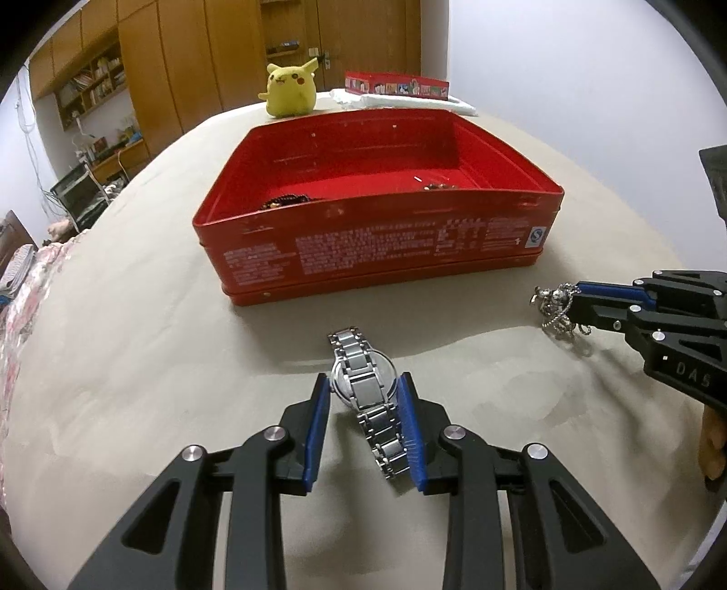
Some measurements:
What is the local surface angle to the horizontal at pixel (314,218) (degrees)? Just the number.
88
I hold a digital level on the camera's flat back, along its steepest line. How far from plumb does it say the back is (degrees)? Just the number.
49
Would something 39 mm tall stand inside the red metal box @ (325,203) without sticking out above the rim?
yes
